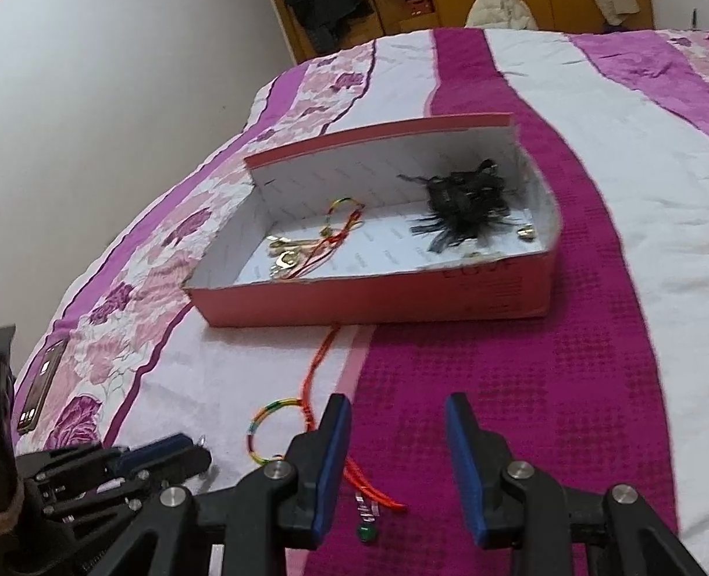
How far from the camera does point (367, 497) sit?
151 mm

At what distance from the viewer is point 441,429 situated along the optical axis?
0.548 ft

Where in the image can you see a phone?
(40,381)

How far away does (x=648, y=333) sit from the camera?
0.156 meters

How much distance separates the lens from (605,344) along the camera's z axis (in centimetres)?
16.5

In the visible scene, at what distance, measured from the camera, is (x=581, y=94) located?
513mm

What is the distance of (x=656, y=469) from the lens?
0.104 m

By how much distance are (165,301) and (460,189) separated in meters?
0.329

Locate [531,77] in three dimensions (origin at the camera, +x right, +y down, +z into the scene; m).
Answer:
(0.422, -0.541, 0.702)

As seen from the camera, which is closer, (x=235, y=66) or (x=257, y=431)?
(x=257, y=431)

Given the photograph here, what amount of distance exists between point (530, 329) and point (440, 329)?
0.184 ft

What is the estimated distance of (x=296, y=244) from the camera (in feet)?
1.088

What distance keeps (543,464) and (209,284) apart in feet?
0.940

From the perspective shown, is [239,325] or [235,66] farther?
[235,66]

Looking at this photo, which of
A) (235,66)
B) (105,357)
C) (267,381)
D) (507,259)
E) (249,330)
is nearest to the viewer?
(507,259)

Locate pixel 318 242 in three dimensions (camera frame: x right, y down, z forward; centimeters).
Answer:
(-3.3, -4.1, 32.4)

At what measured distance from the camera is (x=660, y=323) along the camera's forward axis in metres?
0.156

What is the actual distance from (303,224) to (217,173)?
43.4 cm
